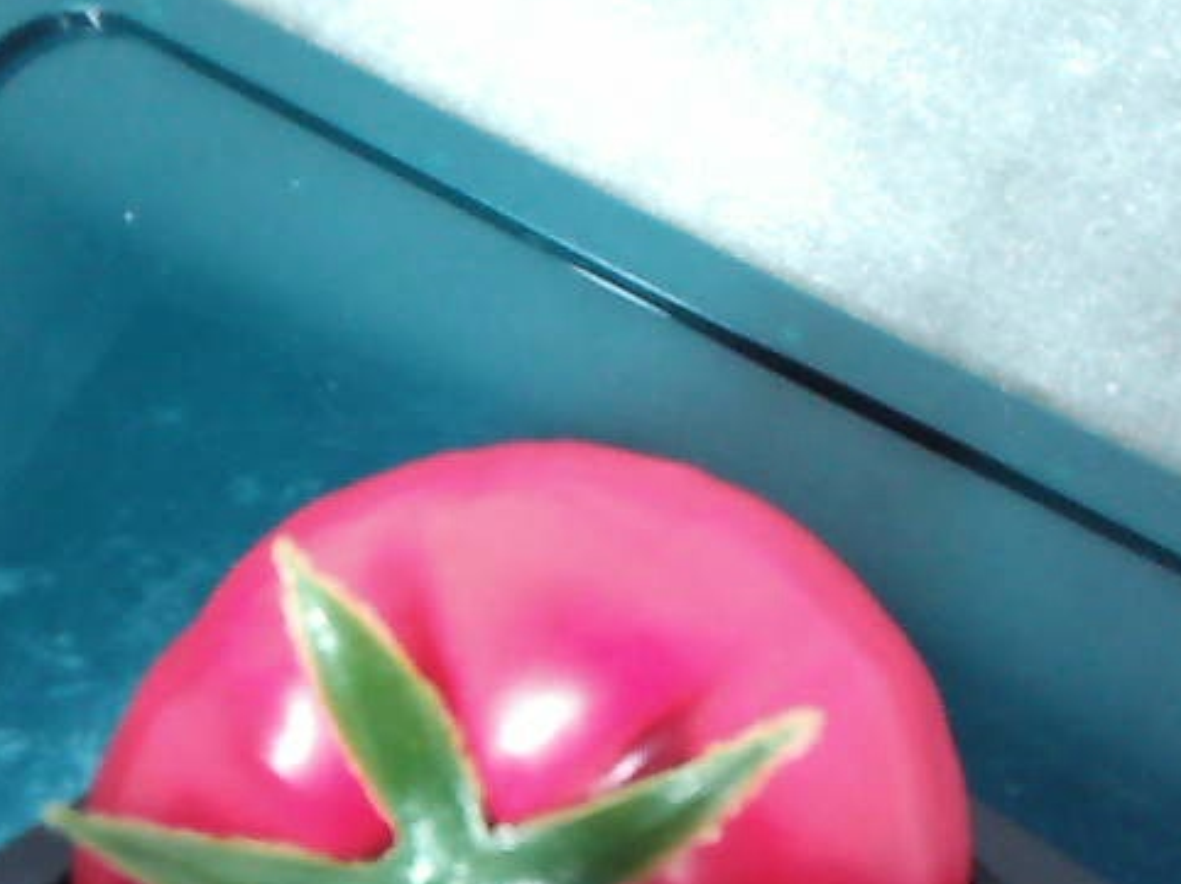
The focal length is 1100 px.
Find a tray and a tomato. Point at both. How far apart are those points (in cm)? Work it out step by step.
Tray: at (133, 275), depth ≈ 16.1 cm
Tomato: at (606, 608), depth ≈ 7.9 cm
Gap in the image plane ≈ 7.4 cm
Depth gap = 16.1 - 7.9 = 8.2 cm
Total distance = sqrt(gap in the image plane^2 + depth gap^2) = sqrt(7.4^2 + 8.2^2) = 11.0 cm
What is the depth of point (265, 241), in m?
0.16
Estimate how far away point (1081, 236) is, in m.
0.15
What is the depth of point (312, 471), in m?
0.15
